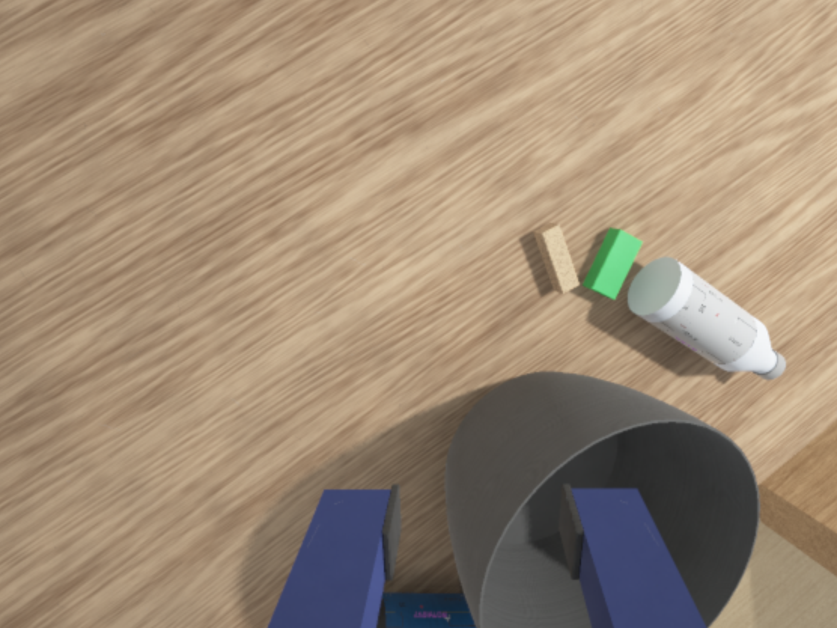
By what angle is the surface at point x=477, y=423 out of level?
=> about 77 degrees
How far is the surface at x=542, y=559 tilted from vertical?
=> about 15 degrees
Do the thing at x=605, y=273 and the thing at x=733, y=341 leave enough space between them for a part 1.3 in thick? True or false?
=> false
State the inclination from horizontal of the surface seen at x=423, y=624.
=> about 53 degrees
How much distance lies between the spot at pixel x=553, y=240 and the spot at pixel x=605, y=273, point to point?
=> about 2.4 in
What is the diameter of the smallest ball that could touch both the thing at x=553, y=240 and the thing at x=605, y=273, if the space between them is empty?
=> about 0.5 in
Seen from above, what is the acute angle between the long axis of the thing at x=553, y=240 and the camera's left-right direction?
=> about 65 degrees
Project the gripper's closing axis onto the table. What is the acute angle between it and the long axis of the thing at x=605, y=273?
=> about 64 degrees
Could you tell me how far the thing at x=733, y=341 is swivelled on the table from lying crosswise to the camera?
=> about 30 degrees
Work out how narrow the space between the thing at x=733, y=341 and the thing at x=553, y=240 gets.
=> about 2.3 in
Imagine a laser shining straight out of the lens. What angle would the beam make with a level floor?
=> about 70 degrees
